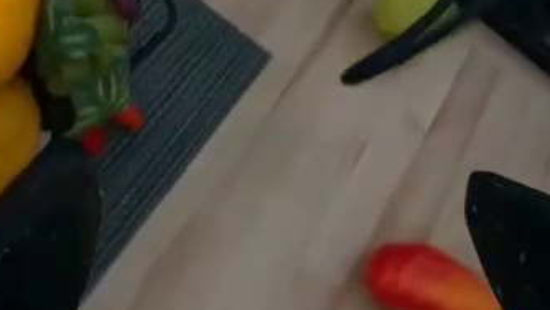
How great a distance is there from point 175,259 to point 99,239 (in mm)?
58

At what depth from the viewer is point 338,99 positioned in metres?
0.507

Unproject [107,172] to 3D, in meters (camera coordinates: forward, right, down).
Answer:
(0.407, -0.129, 0.013)

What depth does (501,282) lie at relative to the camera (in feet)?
0.333

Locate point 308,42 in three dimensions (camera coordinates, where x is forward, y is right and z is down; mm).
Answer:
(513, 32, -110)

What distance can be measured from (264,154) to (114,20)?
19.6 centimetres

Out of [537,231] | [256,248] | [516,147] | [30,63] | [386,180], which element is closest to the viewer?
[537,231]

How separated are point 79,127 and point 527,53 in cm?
53.7

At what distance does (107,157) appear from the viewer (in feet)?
1.343

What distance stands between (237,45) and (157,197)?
16.0 cm

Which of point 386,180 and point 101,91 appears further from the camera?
point 386,180

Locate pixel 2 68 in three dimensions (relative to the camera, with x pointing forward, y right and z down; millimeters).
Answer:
(259, -138, -44)

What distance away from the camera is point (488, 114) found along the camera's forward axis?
572 mm

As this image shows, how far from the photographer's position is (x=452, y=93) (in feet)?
1.845

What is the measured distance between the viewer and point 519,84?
60.4 cm

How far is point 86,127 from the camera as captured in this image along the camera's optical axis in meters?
0.278

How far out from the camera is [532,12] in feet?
0.998

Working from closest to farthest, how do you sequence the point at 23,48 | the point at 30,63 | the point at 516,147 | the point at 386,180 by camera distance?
the point at 23,48, the point at 30,63, the point at 386,180, the point at 516,147

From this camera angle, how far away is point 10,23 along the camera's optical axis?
0.252 metres

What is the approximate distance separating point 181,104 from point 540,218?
38.0cm

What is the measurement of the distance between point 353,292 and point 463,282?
87 millimetres

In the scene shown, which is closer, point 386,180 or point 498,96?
point 386,180

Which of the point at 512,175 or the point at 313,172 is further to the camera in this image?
the point at 512,175
